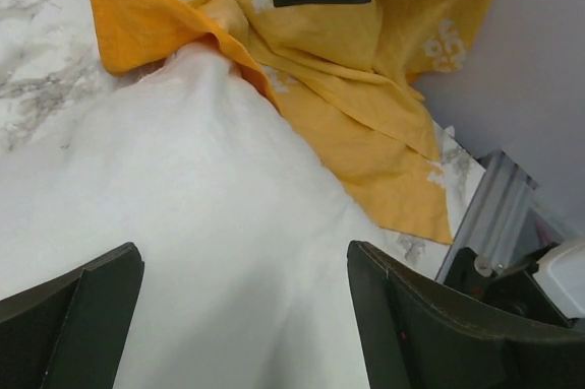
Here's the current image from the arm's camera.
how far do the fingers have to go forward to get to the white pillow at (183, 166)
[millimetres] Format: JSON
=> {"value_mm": 56}
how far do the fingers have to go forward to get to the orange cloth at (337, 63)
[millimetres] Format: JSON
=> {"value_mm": 393}
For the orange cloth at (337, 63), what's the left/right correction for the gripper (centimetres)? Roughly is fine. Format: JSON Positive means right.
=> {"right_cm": 11}
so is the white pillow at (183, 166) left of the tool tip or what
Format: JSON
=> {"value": true}
